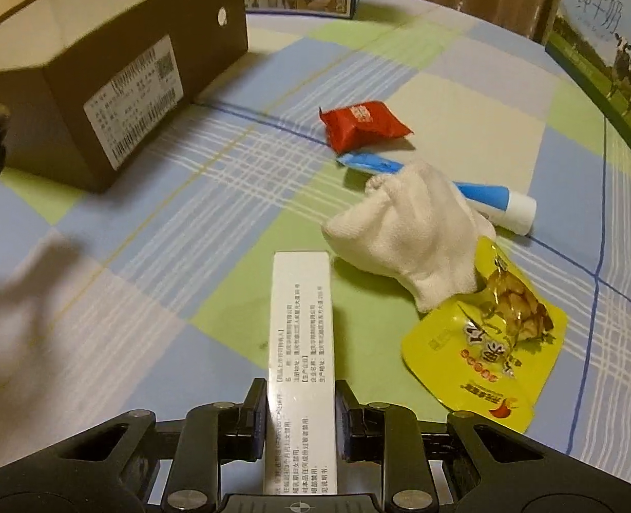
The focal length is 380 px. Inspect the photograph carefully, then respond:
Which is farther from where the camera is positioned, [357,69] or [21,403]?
[357,69]

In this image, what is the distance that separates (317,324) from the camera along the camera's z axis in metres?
0.14

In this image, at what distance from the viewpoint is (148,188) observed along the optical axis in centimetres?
26.5

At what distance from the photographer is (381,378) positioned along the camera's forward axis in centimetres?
18.8

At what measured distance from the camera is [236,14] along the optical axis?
0.34 m

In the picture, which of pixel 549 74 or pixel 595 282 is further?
pixel 549 74

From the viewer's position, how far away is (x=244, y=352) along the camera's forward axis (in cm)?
19.4

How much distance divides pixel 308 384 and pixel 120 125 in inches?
9.40

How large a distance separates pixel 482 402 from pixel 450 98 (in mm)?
293

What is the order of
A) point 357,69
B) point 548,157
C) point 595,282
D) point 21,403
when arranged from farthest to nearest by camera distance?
point 357,69 → point 548,157 → point 595,282 → point 21,403

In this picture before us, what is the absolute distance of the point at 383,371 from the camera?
0.19 m

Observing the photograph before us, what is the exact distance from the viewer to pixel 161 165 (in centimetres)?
28.0

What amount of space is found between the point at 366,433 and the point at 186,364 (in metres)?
0.13

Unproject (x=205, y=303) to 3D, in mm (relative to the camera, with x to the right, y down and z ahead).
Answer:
(-62, 26, 210)

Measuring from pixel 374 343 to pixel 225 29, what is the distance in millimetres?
326

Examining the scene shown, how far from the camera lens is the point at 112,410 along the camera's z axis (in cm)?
17.1

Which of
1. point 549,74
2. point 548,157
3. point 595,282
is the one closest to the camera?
point 595,282

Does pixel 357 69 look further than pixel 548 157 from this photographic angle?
Yes

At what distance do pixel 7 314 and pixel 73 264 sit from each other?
6.2cm

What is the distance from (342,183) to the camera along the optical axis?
10.61 inches

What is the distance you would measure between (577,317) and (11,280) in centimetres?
39.6

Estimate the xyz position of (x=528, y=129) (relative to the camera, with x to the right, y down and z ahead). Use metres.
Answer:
(0.211, -0.131, 0.327)

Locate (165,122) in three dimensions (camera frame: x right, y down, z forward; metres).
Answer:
(-0.130, -0.121, 0.307)
